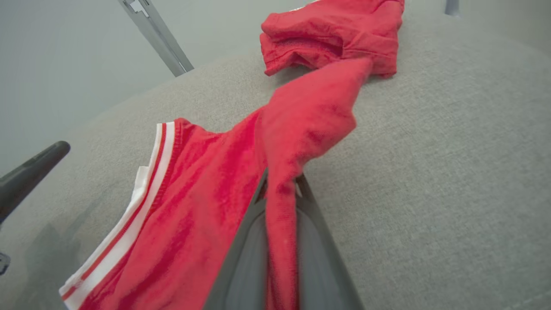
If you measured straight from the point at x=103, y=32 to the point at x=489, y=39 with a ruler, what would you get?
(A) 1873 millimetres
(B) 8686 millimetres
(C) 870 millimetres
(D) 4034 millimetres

C

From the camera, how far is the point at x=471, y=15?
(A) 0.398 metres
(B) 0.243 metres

B

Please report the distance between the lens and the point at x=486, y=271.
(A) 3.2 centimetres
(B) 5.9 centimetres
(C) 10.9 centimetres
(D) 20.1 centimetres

C

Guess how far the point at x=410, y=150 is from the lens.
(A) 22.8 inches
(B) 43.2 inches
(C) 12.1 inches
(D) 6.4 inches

D

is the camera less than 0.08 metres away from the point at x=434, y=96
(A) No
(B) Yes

A

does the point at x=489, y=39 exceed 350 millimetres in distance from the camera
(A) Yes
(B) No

B

